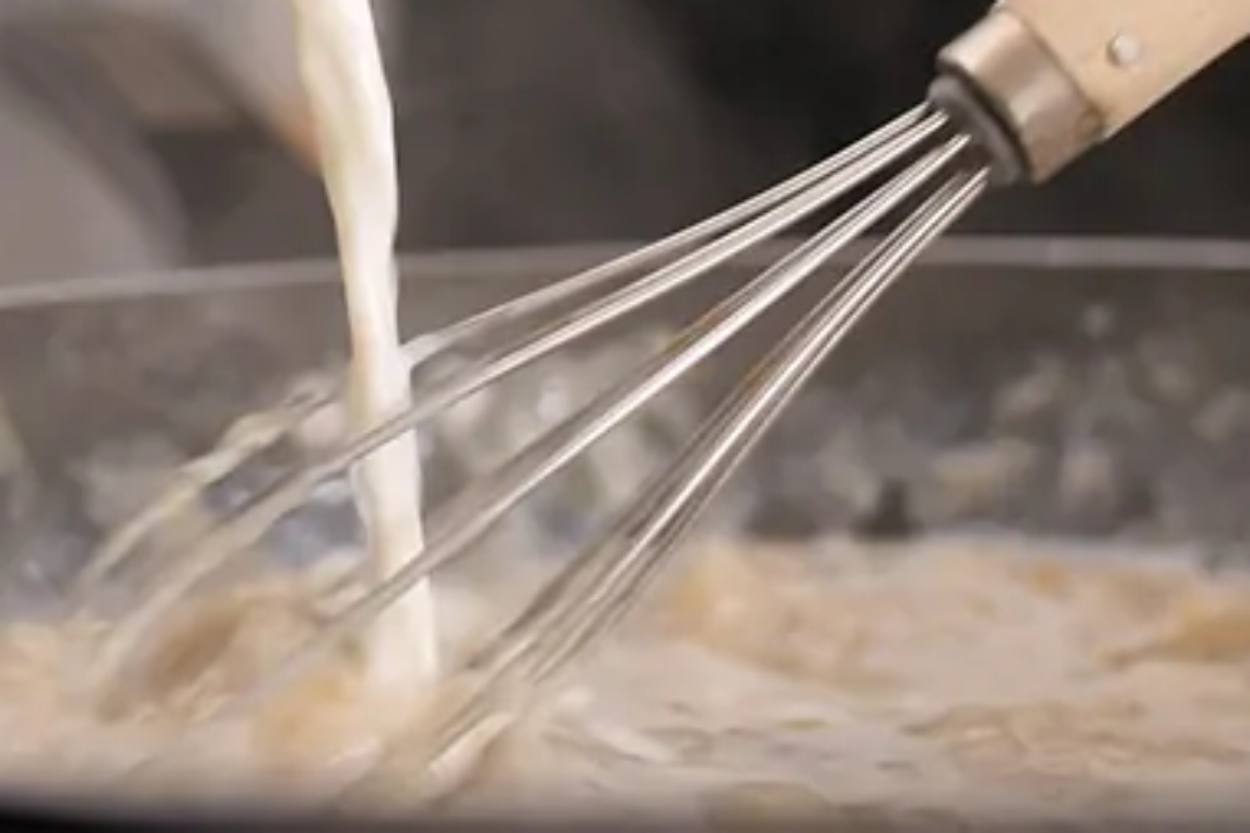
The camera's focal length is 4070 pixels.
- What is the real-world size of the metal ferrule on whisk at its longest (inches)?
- Somewhere around 0.9 inches.
